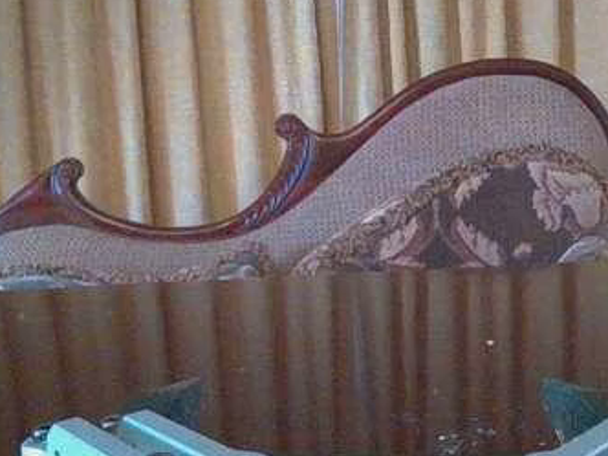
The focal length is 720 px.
Question: Distance of the spot at pixel (x=568, y=52) relative to the spot at pixel (x=537, y=86) in cm? Roughly is fine. Spell it out.
Answer: Sixty-five centimetres.

Question: distance camera the spot at pixel (x=568, y=52)
Measure in cm. Roughly is fine. Spell it out.
Answer: Two hundred twenty-four centimetres.

Question: The spot at pixel (x=345, y=79) is less than 150 centimetres from camera, true?
Answer: No.

Question: Does the spot at pixel (x=537, y=86) appear closer to the camera than the spot at pixel (x=477, y=55) in this picture?
Answer: Yes.

Question: Say whether the spot at pixel (x=304, y=299) is located less than 100 centimetres from the camera that shot this.
Answer: Yes.

Question: Distance from the spot at pixel (x=345, y=79) to the spot at pixel (x=477, y=55) in cm? Roughly is fine. Spell it out.
Answer: Forty-three centimetres.

Question: How far away from the viewer does the spot at pixel (x=323, y=65) sit in cm? Roughly is fine. Spell it out.
Answer: Two hundred twenty-three centimetres.

